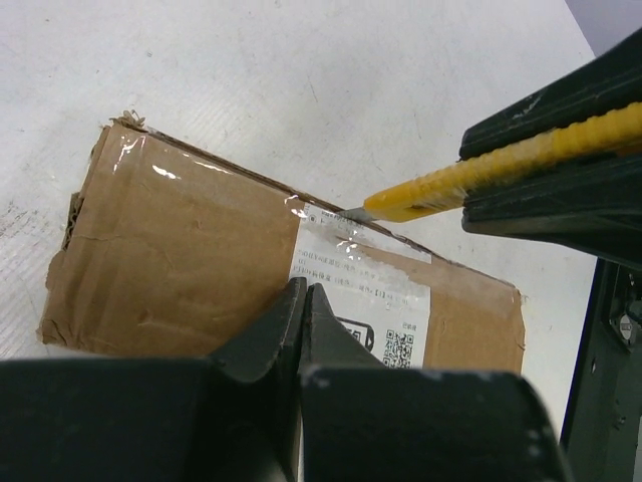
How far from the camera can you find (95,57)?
0.624ft

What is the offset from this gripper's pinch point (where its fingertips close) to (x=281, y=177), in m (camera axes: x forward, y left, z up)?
(0.089, 0.018, 0.058)

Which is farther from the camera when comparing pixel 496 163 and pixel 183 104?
pixel 183 104

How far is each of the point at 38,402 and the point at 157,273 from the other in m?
0.099

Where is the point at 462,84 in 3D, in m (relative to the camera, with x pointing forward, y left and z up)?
(0.361, -0.133, 0.148)

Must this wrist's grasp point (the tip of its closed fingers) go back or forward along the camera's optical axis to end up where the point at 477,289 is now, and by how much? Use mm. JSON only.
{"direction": "forward", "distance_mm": 53}

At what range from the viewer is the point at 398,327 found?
170 millimetres

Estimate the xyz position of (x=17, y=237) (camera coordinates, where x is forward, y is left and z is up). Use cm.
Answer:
(16.3, 12.6, 0.3)

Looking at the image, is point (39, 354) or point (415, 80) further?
point (415, 80)

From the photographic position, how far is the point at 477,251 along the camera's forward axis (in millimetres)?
335

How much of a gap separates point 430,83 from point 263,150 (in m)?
0.182

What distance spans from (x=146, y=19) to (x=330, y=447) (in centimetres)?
24.1

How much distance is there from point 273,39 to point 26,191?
0.548ft

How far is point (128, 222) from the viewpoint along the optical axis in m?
0.124

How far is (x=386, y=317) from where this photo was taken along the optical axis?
0.550ft

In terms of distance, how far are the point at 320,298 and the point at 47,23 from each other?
0.183 meters

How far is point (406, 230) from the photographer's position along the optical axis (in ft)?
0.955

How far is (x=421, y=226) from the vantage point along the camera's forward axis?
0.301 meters

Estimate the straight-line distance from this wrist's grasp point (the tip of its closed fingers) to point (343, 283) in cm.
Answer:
1.8

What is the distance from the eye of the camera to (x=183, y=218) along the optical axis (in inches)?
5.16

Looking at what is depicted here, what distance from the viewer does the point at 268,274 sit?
143 mm

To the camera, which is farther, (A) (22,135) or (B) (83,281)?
(A) (22,135)

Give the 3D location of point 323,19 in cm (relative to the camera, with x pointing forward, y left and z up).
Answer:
(27.7, -0.3, 16.0)

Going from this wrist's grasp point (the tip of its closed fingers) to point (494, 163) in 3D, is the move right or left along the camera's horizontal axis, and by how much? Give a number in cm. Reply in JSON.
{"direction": "right", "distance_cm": 5.3}

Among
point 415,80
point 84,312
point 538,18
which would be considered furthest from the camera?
point 538,18

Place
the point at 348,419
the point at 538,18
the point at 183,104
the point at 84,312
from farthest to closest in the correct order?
the point at 538,18, the point at 183,104, the point at 84,312, the point at 348,419

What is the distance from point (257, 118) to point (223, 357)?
0.187 m
